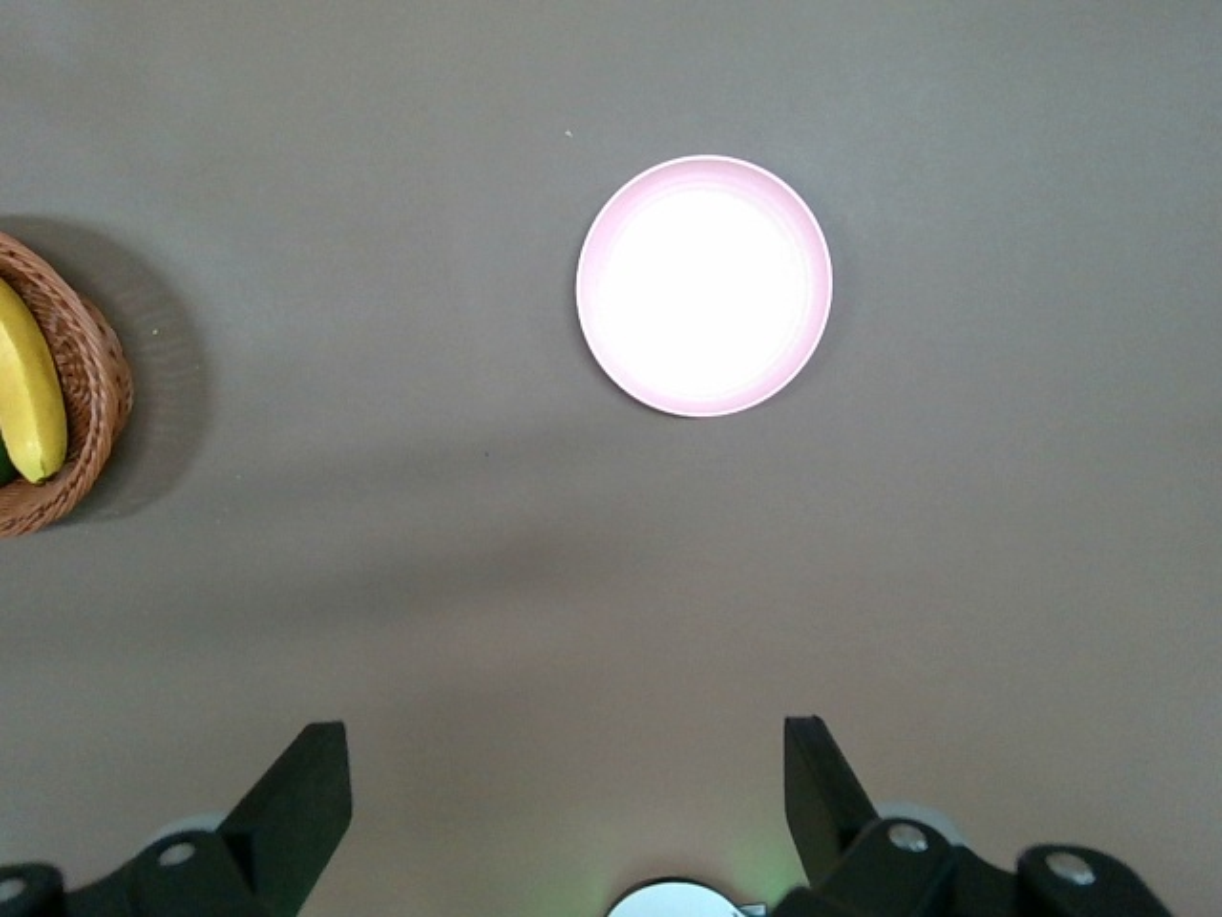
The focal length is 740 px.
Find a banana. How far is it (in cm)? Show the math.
Location: (27, 390)
Edge pixels: (34, 318), (34, 482)
Size in the image = 482 - 318 = 164 px
True size: about 12.8 cm
Distance from the camera = focal length * true size / size in the image = 740 * 12.8 / 164 = 57.8 cm
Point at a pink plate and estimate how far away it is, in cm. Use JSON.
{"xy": [705, 285], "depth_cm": 58.4}
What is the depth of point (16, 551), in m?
0.64
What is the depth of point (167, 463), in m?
0.63
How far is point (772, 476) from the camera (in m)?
0.62
